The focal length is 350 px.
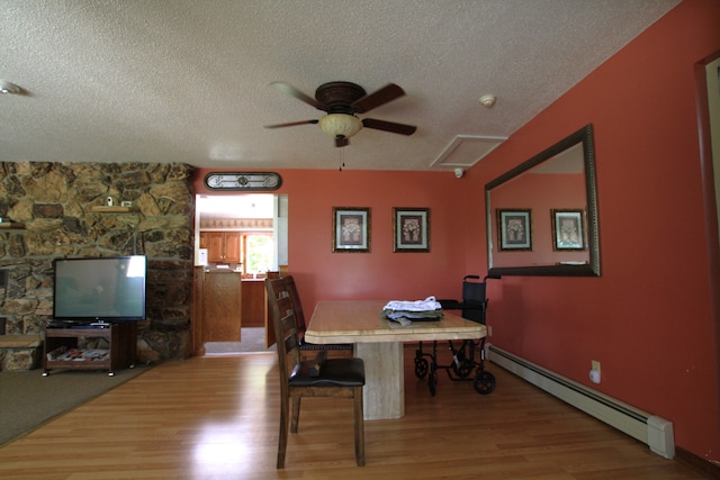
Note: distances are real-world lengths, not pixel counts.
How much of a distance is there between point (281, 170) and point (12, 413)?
3.22 metres

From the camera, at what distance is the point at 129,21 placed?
1.80m

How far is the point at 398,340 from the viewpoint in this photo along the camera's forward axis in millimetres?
1581

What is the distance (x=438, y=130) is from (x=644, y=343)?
2213 millimetres

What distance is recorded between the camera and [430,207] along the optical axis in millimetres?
4508

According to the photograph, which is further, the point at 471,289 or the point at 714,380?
the point at 471,289

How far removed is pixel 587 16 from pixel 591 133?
0.79 meters

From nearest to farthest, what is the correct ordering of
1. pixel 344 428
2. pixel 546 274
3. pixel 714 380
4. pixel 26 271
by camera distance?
pixel 714 380 < pixel 344 428 < pixel 546 274 < pixel 26 271

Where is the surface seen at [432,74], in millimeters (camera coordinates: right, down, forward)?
(475, -1082, 2297)

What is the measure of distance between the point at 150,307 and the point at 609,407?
4.35 meters

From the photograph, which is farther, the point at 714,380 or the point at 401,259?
the point at 401,259

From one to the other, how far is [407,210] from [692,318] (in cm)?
304

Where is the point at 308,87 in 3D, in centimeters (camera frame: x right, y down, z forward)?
(-35, -106, 243)

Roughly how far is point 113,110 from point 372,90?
2.06 m

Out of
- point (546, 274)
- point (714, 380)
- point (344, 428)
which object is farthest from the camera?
point (546, 274)

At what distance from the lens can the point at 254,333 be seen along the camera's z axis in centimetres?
563

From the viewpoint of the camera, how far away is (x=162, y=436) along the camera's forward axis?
213 centimetres

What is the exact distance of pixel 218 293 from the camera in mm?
4465

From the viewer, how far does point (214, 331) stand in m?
4.43

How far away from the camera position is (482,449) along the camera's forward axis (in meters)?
1.93

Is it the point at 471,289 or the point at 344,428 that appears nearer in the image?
the point at 344,428

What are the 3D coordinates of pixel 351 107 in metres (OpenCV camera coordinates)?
(-0.06, -0.87, 2.29)

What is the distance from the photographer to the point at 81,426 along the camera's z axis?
229 cm
